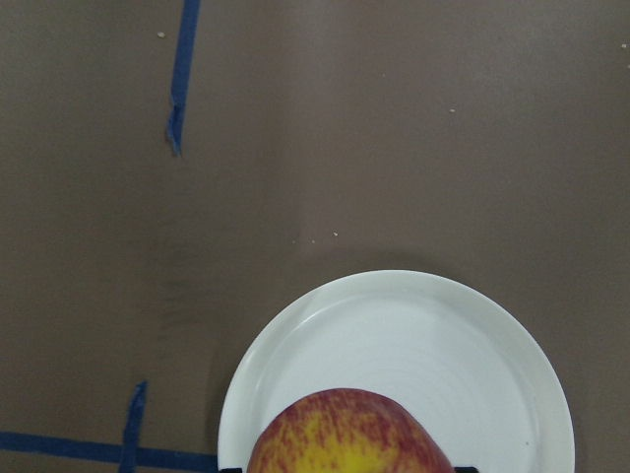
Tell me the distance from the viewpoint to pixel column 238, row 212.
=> Pixel column 238, row 212 is at a depth of 0.287 m.
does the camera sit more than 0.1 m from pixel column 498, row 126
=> yes
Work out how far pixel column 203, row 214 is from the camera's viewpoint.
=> The z-distance from the camera to pixel column 203, row 214 is 0.287 m.
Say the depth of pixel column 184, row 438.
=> The depth of pixel column 184, row 438 is 0.271 m.
